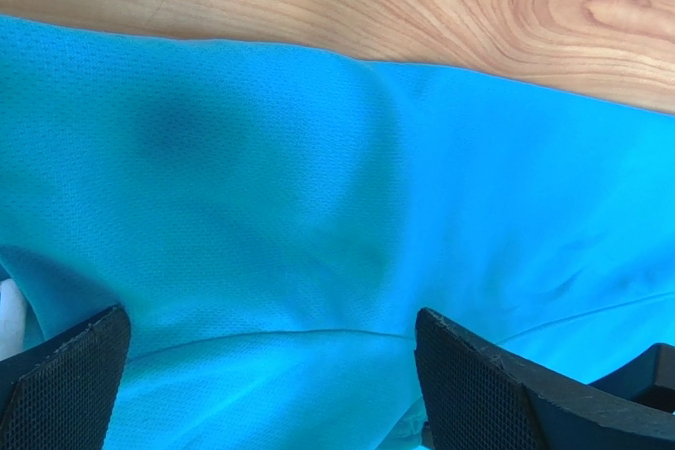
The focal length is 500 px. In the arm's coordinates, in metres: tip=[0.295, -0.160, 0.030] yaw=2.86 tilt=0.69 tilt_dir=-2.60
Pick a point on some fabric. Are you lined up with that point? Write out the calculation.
Fabric: at (235, 183)
Where the gripper would land if it went straight down: (237, 291)
Gap right in the picture ≈ -0.001 m
Gap up in the picture ≈ 0.036 m
Picture right, in the arm's axes = (cos(yaw), sin(yaw)) = (cos(2.86), sin(2.86)) = (-0.961, 0.278)
Picture up, in the arm's axes = (-sin(yaw), cos(yaw)) = (-0.278, -0.961)
Move = gap right * picture right + gap up * picture up = -0.001 * (-0.961, 0.278) + 0.036 * (-0.278, -0.961) = (-0.009, -0.035) m
Goal = tip + move = (0.295, -0.160) + (-0.009, -0.035) = (0.286, -0.195) m
Length of the move = sqrt((-0.009)^2 + (-0.035)^2) = 0.036 m
Lined up (within 0.02 m)? 0.036 >= 0.02, so no
